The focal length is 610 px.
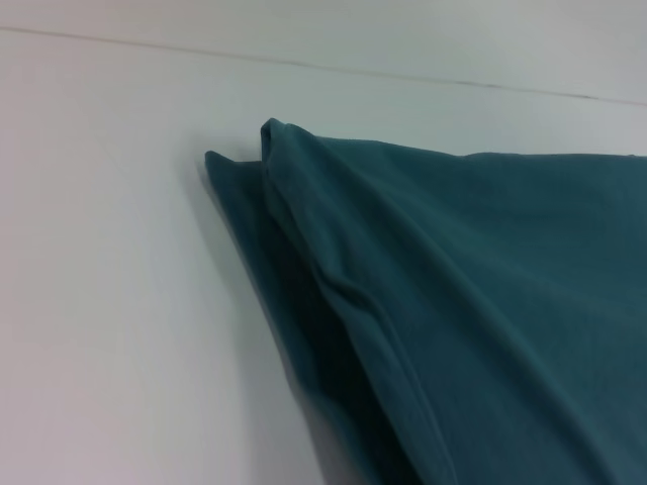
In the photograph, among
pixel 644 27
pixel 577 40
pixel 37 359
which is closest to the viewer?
pixel 37 359

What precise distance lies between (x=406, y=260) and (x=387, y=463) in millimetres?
90

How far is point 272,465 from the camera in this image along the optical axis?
8.62 inches

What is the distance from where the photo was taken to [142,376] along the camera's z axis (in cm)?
22.3

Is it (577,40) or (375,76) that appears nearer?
(375,76)

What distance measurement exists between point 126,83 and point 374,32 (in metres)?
0.218

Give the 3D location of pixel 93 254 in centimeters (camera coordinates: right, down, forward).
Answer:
(-9.0, 0.3, 24.9)

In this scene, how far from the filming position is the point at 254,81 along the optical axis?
14.57 inches

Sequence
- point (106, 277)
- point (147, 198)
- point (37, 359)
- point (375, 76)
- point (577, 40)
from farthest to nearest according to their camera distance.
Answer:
1. point (577, 40)
2. point (375, 76)
3. point (147, 198)
4. point (106, 277)
5. point (37, 359)

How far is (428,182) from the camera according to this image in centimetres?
35.4

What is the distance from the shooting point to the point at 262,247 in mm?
282

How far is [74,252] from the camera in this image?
24.6cm

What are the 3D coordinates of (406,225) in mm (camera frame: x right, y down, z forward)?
(41, -10, 284)

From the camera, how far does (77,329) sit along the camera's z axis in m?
0.225

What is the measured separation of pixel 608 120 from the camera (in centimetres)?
52.7

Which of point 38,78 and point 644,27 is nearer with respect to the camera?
point 38,78

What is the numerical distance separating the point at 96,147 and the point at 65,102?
3.2cm

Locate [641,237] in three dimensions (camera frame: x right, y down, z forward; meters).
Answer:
(0.208, -0.006, 0.399)

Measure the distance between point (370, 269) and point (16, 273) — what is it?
14.0 centimetres

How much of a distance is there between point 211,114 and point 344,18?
184 millimetres

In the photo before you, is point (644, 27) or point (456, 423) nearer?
point (456, 423)

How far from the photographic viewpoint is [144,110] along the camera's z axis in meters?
0.316

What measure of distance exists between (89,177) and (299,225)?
0.312ft
